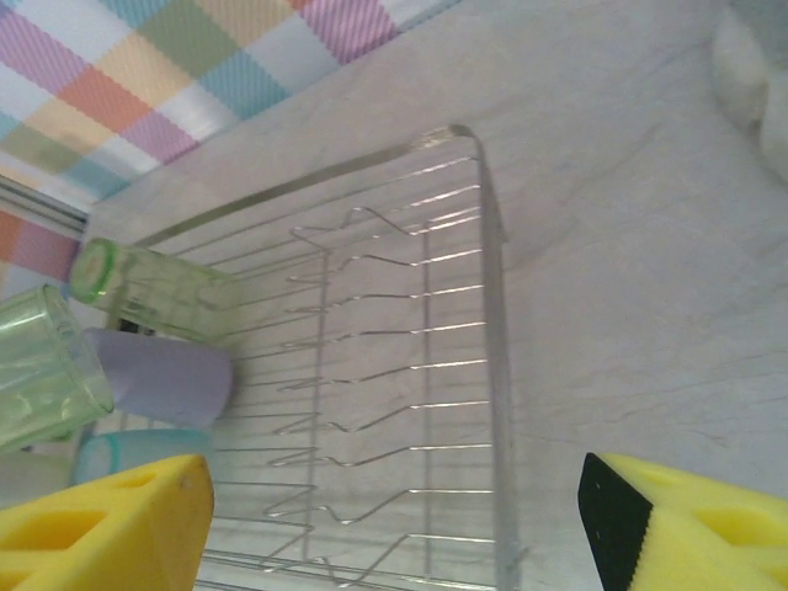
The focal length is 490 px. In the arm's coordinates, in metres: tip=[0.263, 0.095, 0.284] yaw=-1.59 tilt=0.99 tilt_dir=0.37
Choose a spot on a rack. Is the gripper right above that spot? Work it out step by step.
Rack: pixel (365, 474)
Where the gripper would land: (608, 501)
Offset right in the image ≈ -0.187 m
Offset up in the image ≈ 0.024 m
Image right, in the arm's axes = (cos(yaw), sin(yaw)) = (cos(-1.59), sin(-1.59)) = (-0.019, -1.000)
Image up, in the arm's axes = (-sin(yaw), cos(yaw)) = (1.000, -0.019)
Move = offset right · image right + offset up · image up = -0.187 · (-0.019, -1.000) + 0.024 · (1.000, -0.019) = (0.028, 0.187) m
New position = tip + move = (0.263, 0.095) + (0.028, 0.187) = (0.291, 0.282) m
Distance to move = √(0.028² + 0.187²) = 0.189 m
Lined up (within 0.02 m)? 0.189 ≥ 0.02, so no
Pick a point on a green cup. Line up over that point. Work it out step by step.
Green cup: pixel (56, 390)
Where the gripper would land: (608, 501)
Offset right in the image ≈ -0.226 m
Offset up in the image ≈ 0.053 m
Image right, in the arm's axes = (cos(yaw), sin(yaw)) = (cos(-1.59), sin(-1.59)) = (-0.019, -1.000)
Image up, in the arm's axes = (-sin(yaw), cos(yaw)) = (1.000, -0.019)
Move = offset right · image right + offset up · image up = -0.226 · (-0.019, -1.000) + 0.053 · (1.000, -0.019) = (0.057, 0.225) m
New position = tip + move = (0.263, 0.095) + (0.057, 0.225) = (0.320, 0.320) m
Distance to move = √(0.057² + 0.225²) = 0.232 m
Already lined up (within 0.02 m)? 0.232 ≥ 0.02, so no
